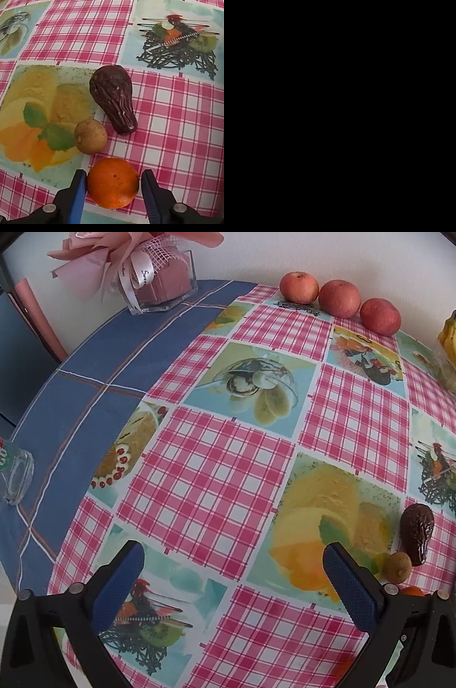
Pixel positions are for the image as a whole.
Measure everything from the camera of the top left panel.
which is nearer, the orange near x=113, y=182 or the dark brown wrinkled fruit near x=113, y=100 The orange
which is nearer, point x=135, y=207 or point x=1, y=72 Point x=135, y=207
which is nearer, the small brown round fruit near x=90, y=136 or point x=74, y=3 The small brown round fruit near x=90, y=136
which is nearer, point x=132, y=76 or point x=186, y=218 Point x=186, y=218
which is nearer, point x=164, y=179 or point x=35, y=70 Point x=164, y=179
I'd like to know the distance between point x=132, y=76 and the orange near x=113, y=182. 9.5 centimeters
